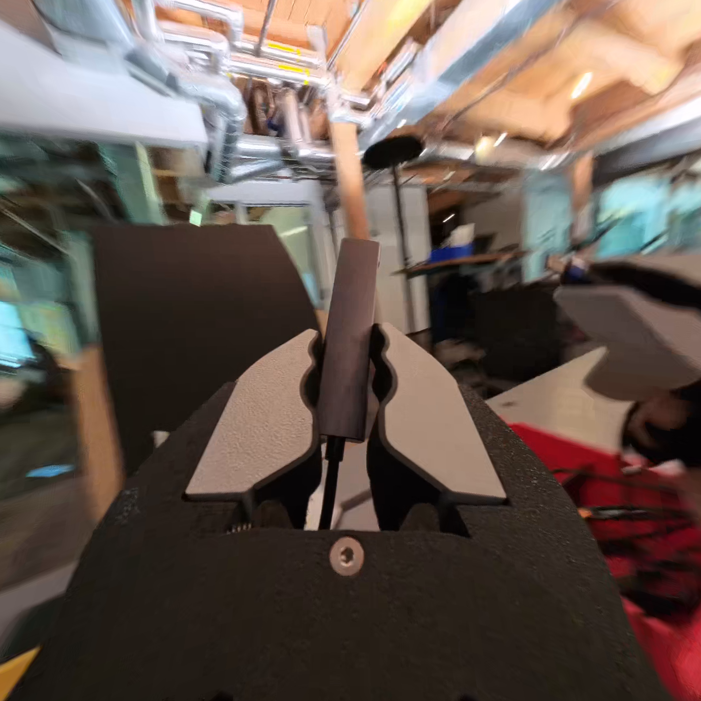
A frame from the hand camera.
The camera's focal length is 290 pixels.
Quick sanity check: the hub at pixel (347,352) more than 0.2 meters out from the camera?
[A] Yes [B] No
B
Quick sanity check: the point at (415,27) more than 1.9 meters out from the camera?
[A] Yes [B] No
A
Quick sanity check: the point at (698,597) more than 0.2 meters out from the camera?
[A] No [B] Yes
B
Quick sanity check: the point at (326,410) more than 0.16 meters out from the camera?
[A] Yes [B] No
B
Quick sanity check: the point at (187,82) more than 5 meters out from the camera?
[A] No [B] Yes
A
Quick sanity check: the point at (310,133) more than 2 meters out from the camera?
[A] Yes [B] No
A
